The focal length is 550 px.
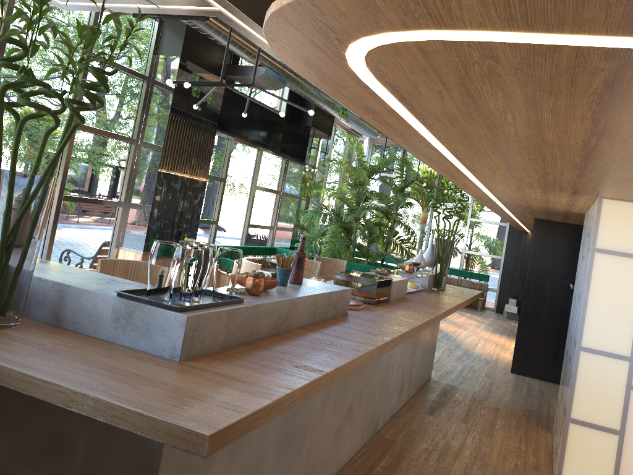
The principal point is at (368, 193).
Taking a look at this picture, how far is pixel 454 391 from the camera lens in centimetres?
581

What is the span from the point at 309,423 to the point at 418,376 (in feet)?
9.14

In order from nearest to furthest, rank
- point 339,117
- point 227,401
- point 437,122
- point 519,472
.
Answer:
point 227,401 → point 437,122 → point 519,472 → point 339,117

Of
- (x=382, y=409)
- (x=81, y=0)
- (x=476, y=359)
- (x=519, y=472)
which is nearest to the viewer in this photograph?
(x=81, y=0)

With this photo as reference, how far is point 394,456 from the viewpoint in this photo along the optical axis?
3.88 m

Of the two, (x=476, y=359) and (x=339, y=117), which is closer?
(x=476, y=359)

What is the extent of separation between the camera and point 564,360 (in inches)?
190

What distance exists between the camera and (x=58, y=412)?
75.6 inches

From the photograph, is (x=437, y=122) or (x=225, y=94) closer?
(x=437, y=122)

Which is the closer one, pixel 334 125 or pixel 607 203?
pixel 607 203

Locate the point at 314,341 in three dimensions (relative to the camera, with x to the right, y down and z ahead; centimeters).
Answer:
(-24, 64, 239)

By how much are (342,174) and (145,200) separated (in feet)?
23.2

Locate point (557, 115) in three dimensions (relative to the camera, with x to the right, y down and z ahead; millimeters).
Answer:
(592, -243, 1721)

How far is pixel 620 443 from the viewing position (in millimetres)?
3459

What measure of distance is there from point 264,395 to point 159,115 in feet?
19.9

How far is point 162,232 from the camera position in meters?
7.12

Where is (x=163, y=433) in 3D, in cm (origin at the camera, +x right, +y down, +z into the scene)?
(-49, 58, 132)

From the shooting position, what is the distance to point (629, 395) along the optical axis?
11.4 feet

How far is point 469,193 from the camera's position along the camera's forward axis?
5087 mm

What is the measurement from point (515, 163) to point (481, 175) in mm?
738

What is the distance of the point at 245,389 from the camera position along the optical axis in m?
1.63

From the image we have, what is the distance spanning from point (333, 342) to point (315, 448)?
101 centimetres

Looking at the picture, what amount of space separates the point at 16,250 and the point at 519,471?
12.0 ft
